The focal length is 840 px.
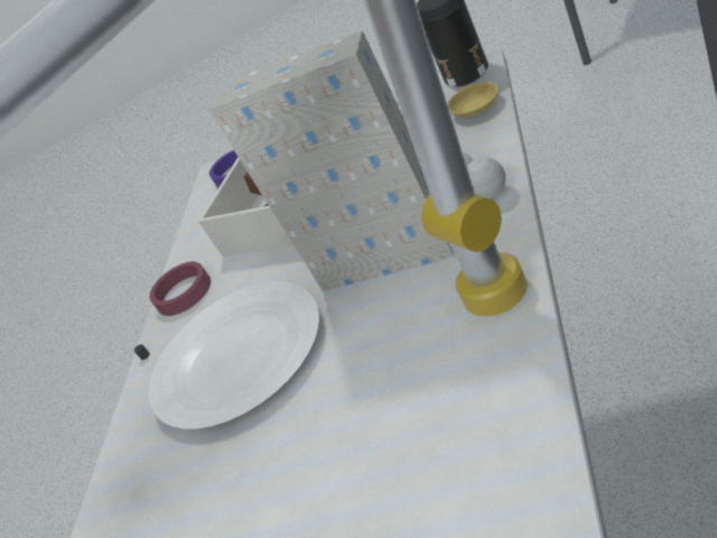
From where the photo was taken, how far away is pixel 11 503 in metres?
2.246

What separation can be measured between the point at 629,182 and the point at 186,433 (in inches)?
58.46

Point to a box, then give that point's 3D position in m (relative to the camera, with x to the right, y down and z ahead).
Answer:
(333, 161), at (-0.030, -0.127, 0.993)

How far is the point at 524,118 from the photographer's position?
2.575 meters

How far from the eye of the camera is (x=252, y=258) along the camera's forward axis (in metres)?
1.278

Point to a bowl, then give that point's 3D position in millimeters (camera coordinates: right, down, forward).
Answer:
(473, 99), at (184, -272, 1341)

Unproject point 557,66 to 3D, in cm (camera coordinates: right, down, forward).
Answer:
(64.6, -65.7, 272.2)

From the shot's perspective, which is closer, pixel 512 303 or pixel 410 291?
pixel 512 303

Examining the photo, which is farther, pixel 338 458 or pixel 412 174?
pixel 412 174

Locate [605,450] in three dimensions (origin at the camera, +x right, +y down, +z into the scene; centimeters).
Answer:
(46.7, 34.2, 158.4)

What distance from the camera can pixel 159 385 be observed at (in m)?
1.112

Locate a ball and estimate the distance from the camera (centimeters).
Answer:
[486, 177], 109.0 centimeters

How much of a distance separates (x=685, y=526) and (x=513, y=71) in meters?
1.793

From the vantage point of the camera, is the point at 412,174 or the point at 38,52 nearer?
the point at 38,52

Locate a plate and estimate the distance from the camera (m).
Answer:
[233, 355], 1.107 m

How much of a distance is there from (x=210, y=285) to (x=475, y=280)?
0.484m

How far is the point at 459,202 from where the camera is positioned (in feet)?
2.887

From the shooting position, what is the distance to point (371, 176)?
1.000 m

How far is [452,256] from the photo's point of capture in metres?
1.067

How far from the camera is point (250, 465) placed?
0.947 m

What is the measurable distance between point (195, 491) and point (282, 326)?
0.820 ft
